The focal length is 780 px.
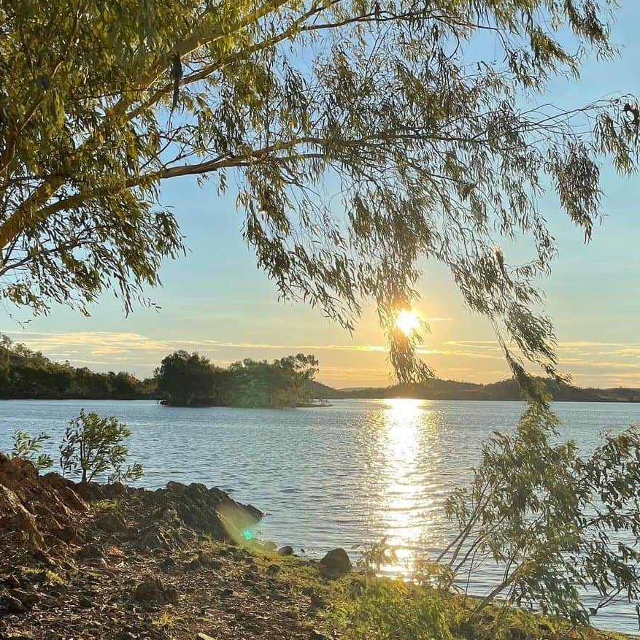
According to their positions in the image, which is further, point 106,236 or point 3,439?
point 3,439

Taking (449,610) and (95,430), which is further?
(95,430)

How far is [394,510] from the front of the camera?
64.8ft

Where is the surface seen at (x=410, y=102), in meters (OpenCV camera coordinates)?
(0.89, -2.13, 7.56)

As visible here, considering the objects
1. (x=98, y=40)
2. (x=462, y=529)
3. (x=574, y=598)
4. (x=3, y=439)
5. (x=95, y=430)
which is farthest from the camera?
(x=3, y=439)

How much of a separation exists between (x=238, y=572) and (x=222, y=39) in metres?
6.06

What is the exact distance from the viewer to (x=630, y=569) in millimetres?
7561

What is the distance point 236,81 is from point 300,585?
569 cm

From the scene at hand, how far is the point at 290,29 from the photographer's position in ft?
24.5

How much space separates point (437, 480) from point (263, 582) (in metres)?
19.7

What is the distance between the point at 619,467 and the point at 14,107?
6304mm

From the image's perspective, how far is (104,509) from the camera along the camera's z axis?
35.1ft

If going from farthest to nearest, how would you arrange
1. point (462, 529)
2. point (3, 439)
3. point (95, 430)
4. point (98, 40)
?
point (3, 439) → point (95, 430) → point (462, 529) → point (98, 40)

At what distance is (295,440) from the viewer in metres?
51.7

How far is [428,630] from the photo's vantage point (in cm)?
612

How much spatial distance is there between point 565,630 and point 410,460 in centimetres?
3016

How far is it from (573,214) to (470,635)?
439cm

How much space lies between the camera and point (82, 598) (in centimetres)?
627

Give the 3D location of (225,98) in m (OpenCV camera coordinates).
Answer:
(-0.93, -2.18, 7.61)

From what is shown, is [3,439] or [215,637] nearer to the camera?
[215,637]

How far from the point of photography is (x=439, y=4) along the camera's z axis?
7.15 metres

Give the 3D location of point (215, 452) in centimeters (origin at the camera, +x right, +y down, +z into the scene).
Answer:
(-490, 623, 3666)

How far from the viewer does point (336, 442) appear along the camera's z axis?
5222cm
